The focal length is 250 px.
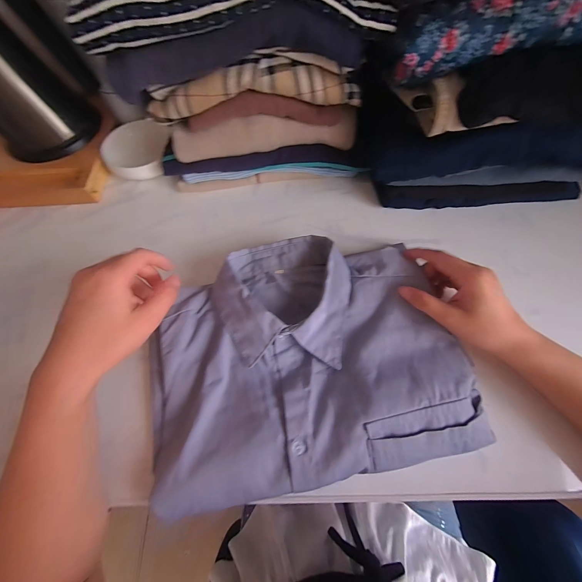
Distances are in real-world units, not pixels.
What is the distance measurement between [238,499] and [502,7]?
0.487m

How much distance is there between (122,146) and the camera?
0.412 m

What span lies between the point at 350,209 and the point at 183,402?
336mm

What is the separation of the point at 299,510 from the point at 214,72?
59.7 centimetres

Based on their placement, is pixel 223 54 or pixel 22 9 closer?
pixel 223 54

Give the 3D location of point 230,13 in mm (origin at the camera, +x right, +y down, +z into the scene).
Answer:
(-55, -250, 225)

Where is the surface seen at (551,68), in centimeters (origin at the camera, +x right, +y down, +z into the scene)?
(23.1, -19.8, 22.2)

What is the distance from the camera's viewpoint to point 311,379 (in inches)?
10.22

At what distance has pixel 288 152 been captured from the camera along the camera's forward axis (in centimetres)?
35.6

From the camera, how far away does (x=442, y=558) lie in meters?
0.367

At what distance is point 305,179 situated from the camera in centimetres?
39.4

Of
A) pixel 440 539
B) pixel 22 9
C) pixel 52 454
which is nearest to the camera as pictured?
pixel 52 454

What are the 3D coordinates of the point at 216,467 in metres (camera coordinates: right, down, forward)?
(-0.067, 0.158, 0.223)

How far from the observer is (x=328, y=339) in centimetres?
28.1

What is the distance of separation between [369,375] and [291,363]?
0.272 ft

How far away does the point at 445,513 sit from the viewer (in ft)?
1.378

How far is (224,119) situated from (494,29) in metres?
0.279

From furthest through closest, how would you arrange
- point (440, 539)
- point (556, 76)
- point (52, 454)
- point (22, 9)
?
point (440, 539) > point (22, 9) > point (556, 76) > point (52, 454)

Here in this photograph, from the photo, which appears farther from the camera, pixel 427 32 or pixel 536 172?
pixel 536 172

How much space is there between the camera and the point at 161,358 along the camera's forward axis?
270 mm

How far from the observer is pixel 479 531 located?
0.427m

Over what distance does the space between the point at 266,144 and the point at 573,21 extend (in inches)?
11.99

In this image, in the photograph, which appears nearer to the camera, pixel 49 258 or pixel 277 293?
pixel 277 293
